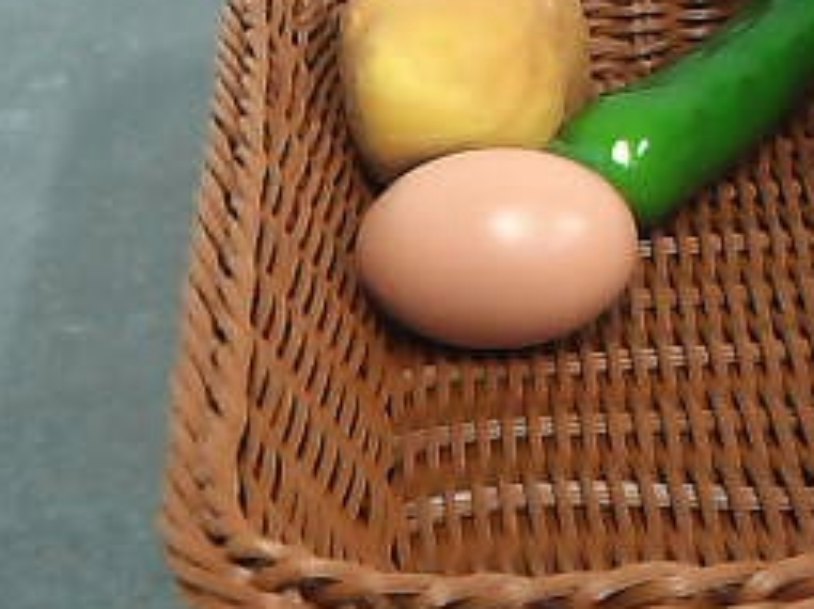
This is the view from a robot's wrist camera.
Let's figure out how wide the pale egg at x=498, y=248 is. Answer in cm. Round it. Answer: 6 cm
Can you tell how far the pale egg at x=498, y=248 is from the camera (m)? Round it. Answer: 0.30 m
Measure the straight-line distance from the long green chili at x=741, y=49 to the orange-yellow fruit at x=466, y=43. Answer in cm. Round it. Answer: 7 cm
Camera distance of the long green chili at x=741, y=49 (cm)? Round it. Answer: 36 cm
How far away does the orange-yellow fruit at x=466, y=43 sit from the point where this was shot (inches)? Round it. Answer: 13 in
